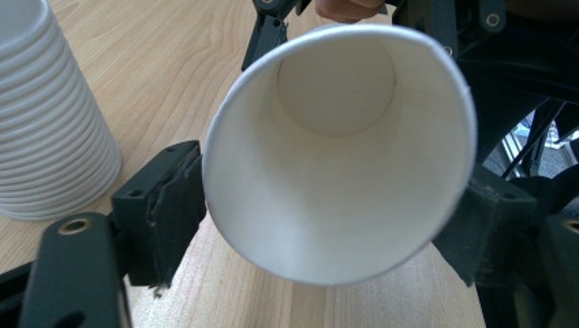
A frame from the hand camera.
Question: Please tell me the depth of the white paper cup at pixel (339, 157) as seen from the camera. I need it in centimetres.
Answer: It's about 12.0 centimetres away.

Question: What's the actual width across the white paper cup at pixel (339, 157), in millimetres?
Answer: 64 millimetres or so.

